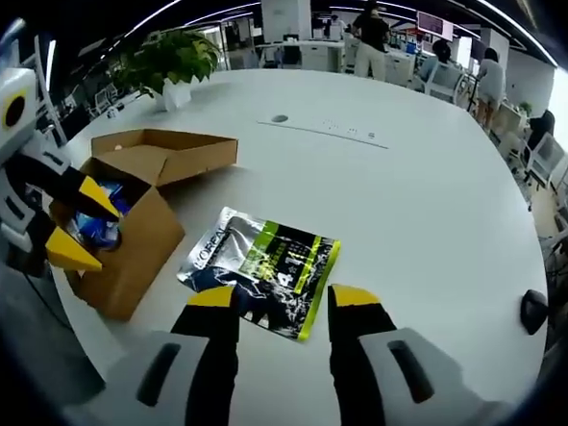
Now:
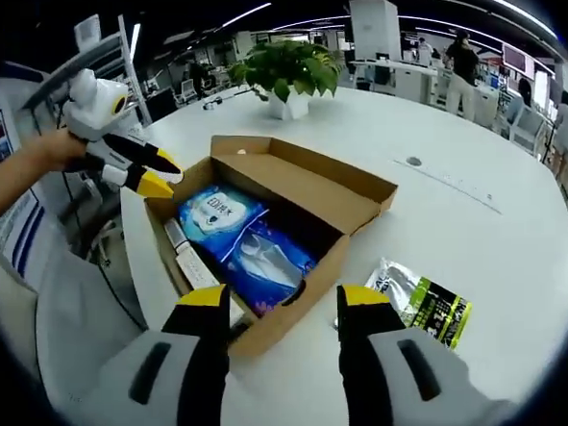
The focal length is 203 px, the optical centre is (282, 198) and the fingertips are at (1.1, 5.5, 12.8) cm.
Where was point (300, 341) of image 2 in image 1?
[154, 297]
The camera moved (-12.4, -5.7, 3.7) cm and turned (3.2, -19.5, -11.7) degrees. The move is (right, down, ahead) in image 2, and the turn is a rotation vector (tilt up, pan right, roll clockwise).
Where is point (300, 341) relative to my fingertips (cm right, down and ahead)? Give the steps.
Match in image 1: (154, 297)
Lens distortion: too large to triangulate
Depth by eye ≈ 18.7 cm
Right of the camera ≈ 2.0 cm
Down from the camera ≈ 16.2 cm
Offset = (right, down, depth) - fingertips = (2.0, 16.2, 18.7) - (1.1, 5.5, 12.8) = (0.9, 10.7, 5.9) cm
Between the fingers? no
